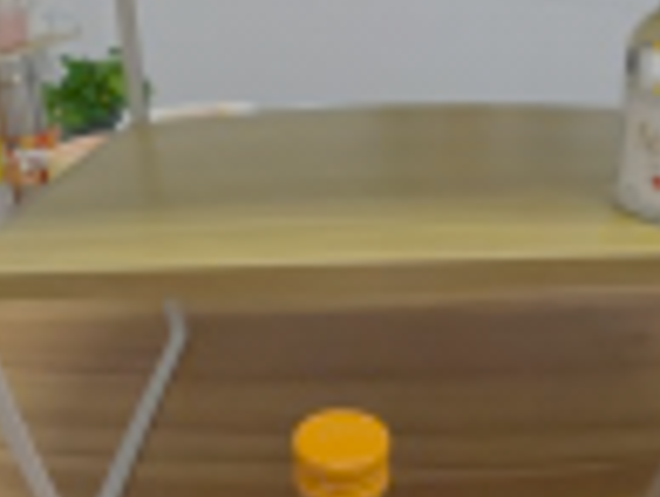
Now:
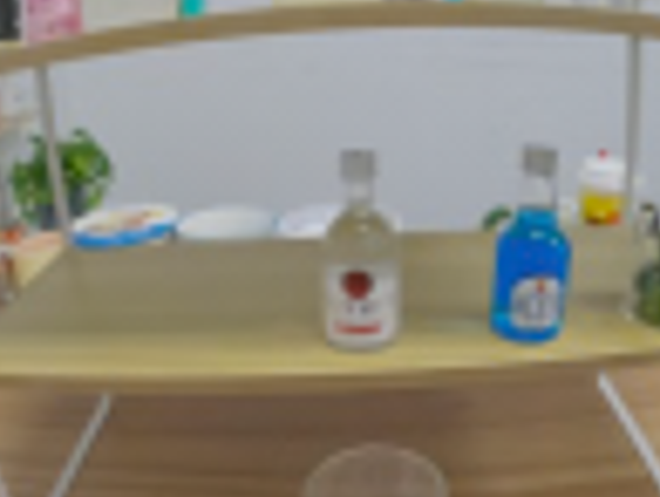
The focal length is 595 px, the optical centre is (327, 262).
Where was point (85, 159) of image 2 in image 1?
[121, 81]
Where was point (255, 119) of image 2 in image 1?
[301, 45]
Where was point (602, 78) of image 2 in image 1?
hidden
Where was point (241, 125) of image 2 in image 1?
[286, 52]
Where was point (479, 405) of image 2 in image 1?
out of view
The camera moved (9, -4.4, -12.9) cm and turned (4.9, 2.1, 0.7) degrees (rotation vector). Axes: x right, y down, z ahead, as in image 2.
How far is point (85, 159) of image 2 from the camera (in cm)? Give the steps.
Same point in image 1: (121, 81)
Lens distortion: too large to triangulate
Depth by eye ≈ 141.8 cm
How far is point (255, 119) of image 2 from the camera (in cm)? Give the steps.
Same point in image 1: (301, 45)
Lens distortion: too large to triangulate
Depth by eye ≈ 204.8 cm
